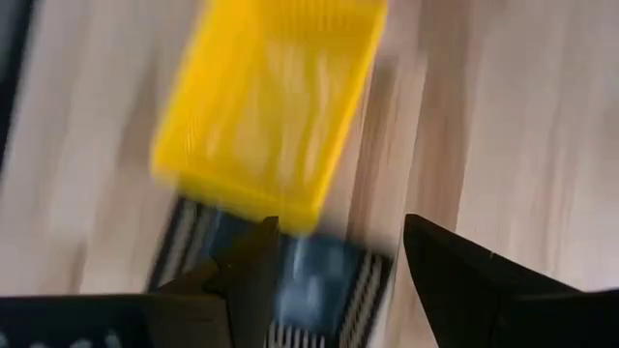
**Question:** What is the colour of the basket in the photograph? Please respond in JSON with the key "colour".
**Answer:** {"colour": "yellow"}

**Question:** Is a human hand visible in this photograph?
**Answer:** No, none is visible.

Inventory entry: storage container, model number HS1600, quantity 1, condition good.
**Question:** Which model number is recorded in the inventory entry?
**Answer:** The recorded model number is HS1600.

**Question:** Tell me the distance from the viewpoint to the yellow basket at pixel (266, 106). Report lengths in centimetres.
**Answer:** 26.7

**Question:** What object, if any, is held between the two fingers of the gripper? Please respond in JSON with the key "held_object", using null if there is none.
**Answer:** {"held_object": null}

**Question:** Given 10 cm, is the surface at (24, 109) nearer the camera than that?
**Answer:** No

